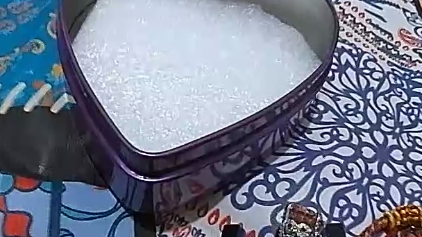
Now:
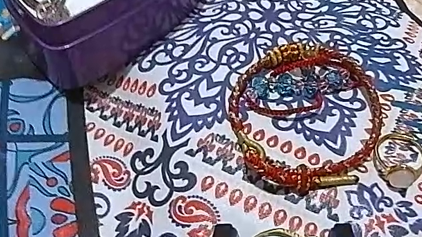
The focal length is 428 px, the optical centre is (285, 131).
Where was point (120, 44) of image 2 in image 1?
[213, 168]
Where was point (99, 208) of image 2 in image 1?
out of view
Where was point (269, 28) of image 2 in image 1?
[381, 171]
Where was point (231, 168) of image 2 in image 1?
out of view
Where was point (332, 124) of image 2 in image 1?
out of view
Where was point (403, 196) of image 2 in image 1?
out of view
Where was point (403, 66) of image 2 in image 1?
out of view
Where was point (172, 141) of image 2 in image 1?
out of view
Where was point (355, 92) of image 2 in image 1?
out of view
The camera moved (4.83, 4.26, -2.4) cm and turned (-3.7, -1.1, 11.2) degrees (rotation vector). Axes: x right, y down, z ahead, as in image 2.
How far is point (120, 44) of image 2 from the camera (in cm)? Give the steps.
In image 1: (213, 168)
Lens distortion: too large to triangulate
Depth by eye ≈ 15.5 cm
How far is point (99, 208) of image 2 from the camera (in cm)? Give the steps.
In image 1: out of view, so can't triangulate
Depth by eye ≈ 13.5 cm
